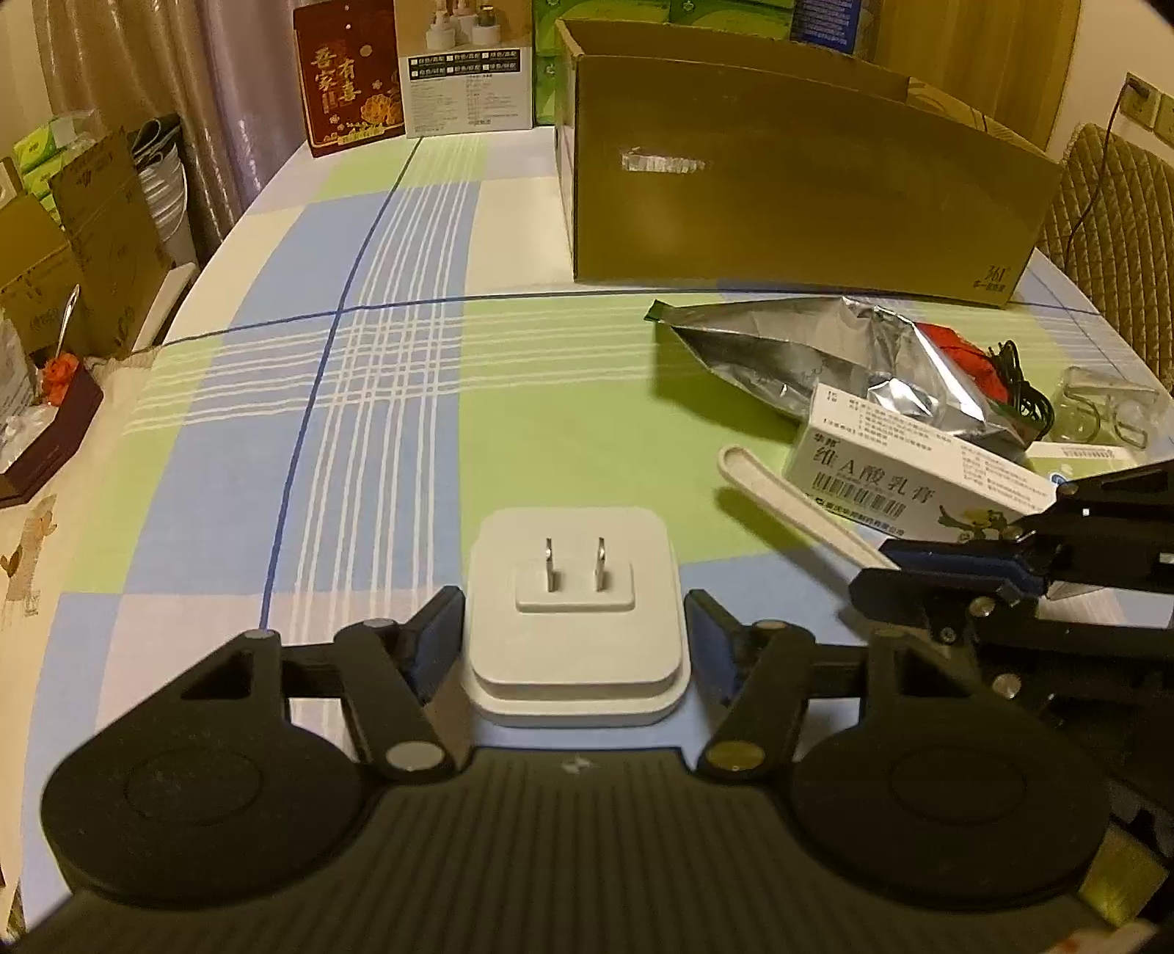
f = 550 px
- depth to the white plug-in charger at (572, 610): 13.6 centimeters
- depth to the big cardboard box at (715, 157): 23.8 centimeters
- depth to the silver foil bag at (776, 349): 20.1 centimeters
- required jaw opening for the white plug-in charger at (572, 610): 5.6 centimeters
